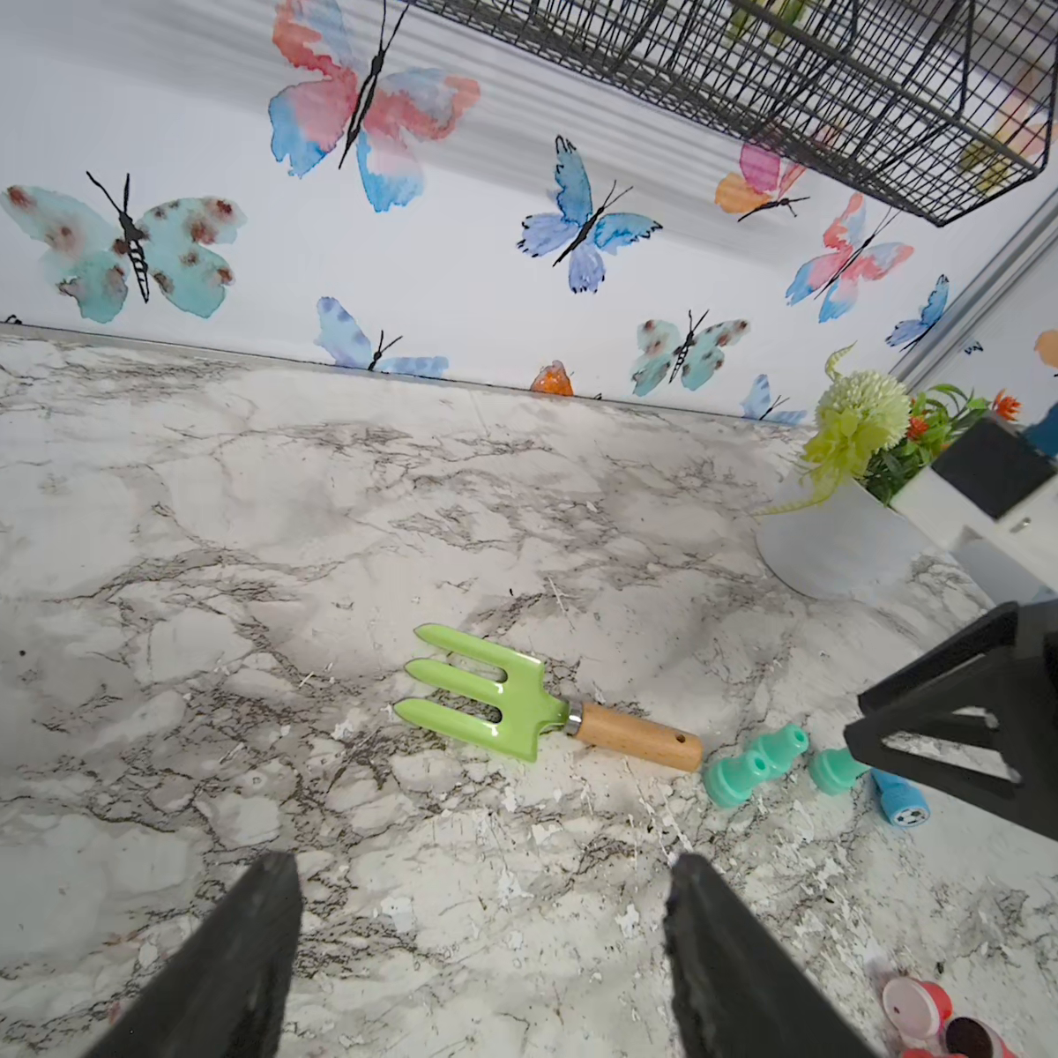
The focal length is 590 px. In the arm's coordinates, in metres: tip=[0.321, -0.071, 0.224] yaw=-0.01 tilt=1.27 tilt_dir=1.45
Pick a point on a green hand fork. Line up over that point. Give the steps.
Green hand fork: at (517, 696)
Spot straight below the gripper: (297, 1055)
Gap right in the image ≈ 0.098 m
Gap up in the image ≈ 0.166 m
Image right, in the arm's axes = (cos(yaw), sin(yaw)) = (cos(-0.01), sin(-0.01)) = (1.000, -0.010)
Image up, in the arm's axes = (-sin(yaw), cos(yaw)) = (0.010, 1.000)
Move = gap right · image right + gap up · image up = 0.098 · (1.000, -0.010) + 0.166 · (0.010, 1.000) = (0.100, 0.165) m
Target = tip + move = (0.321, -0.071) + (0.100, 0.165) = (0.421, 0.094) m
Length of the move = √(0.100² + 0.165²) = 0.193 m
Already lined up (within 0.02 m)? 0.193 ≥ 0.02, so no
